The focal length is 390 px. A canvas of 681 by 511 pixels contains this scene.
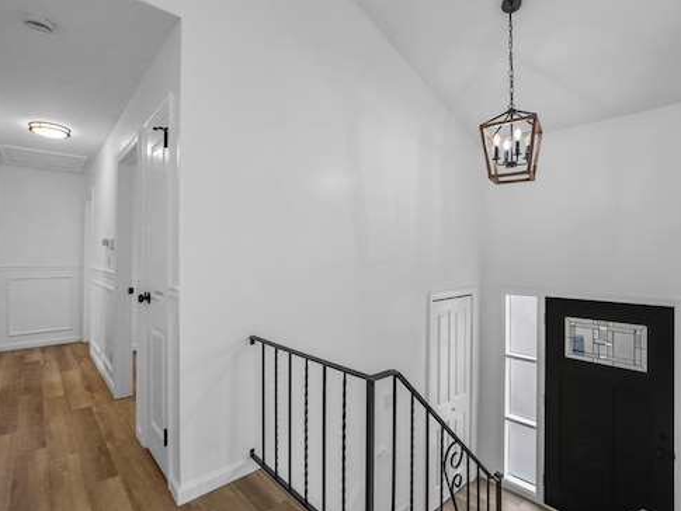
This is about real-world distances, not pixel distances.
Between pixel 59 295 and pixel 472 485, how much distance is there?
5911 millimetres

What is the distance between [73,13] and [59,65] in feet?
2.35

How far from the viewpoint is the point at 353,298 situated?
295cm

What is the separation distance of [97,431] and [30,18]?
2642 mm

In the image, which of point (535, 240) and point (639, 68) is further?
point (535, 240)

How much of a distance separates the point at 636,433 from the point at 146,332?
13.8 ft

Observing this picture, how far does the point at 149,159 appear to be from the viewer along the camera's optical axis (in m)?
2.59

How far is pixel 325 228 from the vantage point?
2731 millimetres

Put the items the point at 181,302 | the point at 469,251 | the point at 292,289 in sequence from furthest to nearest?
1. the point at 469,251
2. the point at 292,289
3. the point at 181,302

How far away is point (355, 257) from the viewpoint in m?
2.97

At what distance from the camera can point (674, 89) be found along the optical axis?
3.16 metres

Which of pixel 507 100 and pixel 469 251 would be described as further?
pixel 469 251

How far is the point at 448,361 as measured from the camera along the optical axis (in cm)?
401

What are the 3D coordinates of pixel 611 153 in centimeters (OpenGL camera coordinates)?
(253, 95, -366)

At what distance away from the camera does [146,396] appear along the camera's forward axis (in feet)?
8.51

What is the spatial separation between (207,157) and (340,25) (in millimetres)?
1607

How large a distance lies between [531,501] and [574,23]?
4428 millimetres

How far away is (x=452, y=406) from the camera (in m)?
4.07

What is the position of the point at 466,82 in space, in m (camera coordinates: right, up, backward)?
(1.17, 1.61, -3.59)

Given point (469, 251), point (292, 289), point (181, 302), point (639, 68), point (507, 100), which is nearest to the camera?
point (181, 302)

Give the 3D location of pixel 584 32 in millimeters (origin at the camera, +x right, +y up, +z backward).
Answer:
(1758, 1606, -2816)

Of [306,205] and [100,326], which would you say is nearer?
[306,205]

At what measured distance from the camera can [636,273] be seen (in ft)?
11.5
